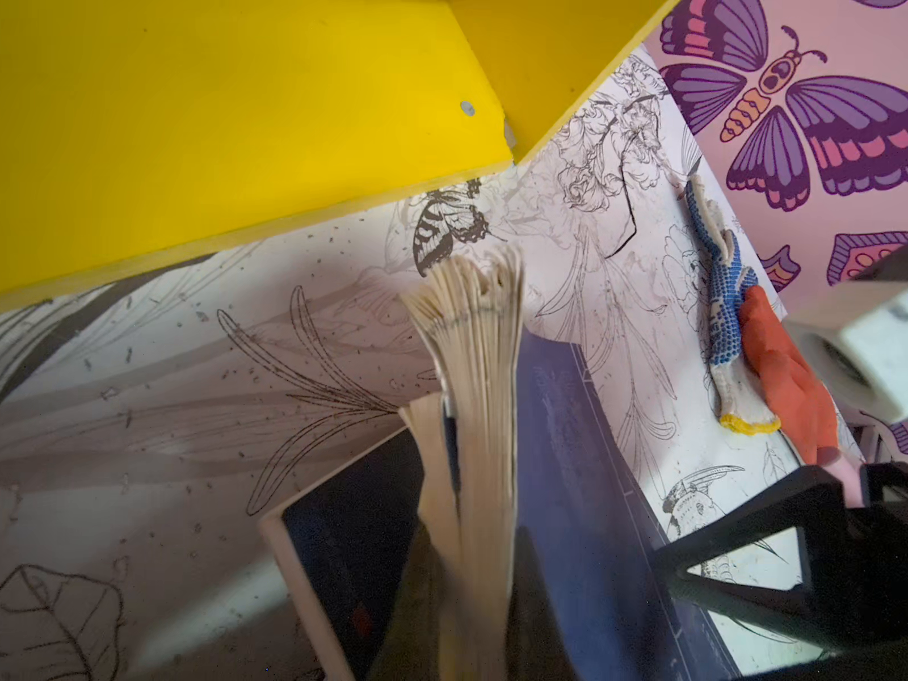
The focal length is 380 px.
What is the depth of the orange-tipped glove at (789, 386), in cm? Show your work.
Real size ≈ 14.5 cm
Opposite edges: (740, 308), (827, 446)
Size in pixels = sqrt((827 - 740)^2 + (446 - 308)^2) = 163 px
Distance = focal length * real size / size in pixels = 380 * 14.5 / 163 = 33.8 cm
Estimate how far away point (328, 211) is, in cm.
17.7
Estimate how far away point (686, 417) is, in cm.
28.1
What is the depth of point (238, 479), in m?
0.138
